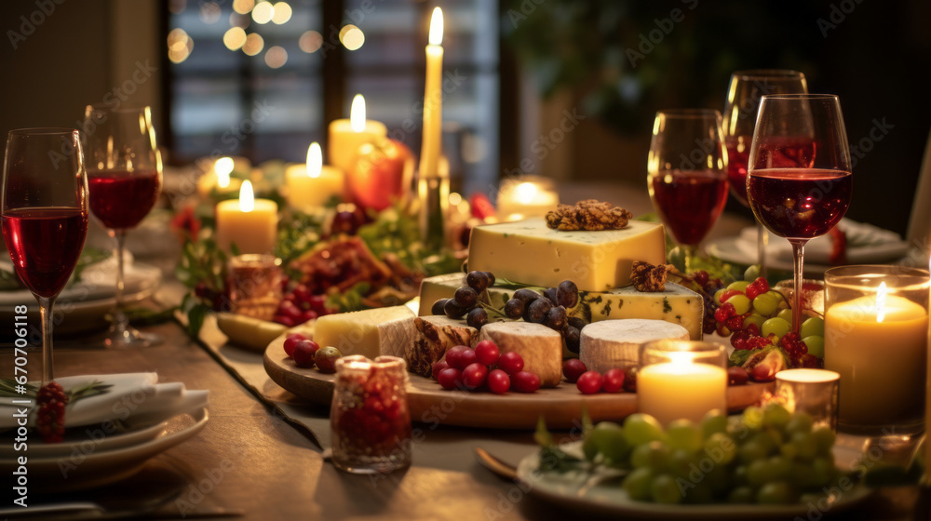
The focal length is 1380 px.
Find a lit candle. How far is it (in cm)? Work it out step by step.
Position in the image: (433, 99)
Opposite edges: (429, 177), (438, 7)
Size in the image = √((438 − 429)² + (177 − 7)²) = 170 px
Real size ≈ 16.2 cm
Distance = focal length × real size ÷ size in the image = 1380 × 16.2 ÷ 170 = 131.5 cm
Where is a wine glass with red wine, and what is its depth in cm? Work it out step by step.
Position in the image: (121, 189)
Opposite edges: (121, 107), (127, 345)
Size in the image = √((127 − 121)² + (345 − 107)²) = 238 px
Real size ≈ 20.1 cm
Distance = focal length × real size ÷ size in the image = 1380 × 20.1 ÷ 238 = 116.5 cm
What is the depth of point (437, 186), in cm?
132.8
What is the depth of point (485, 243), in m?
1.087
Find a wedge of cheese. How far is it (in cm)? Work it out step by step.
Position in the image: (594, 302)
Opposite edges: (421, 288), (703, 311)
Size in the image = √((703 − 421)² + (311 − 288)²) = 283 px
Real size ≈ 20.8 cm
Distance = focal length × real size ÷ size in the image = 1380 × 20.8 ÷ 283 = 101.4 cm
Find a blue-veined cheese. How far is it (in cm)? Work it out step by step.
Position in the image: (565, 252)
Opposite edges: (468, 252), (664, 252)
Size in the image = 664 − 468 = 196 px
Real size ≈ 15.0 cm
Distance = focal length × real size ÷ size in the image = 1380 × 15.0 ÷ 196 = 105.6 cm
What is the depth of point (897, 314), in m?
0.897
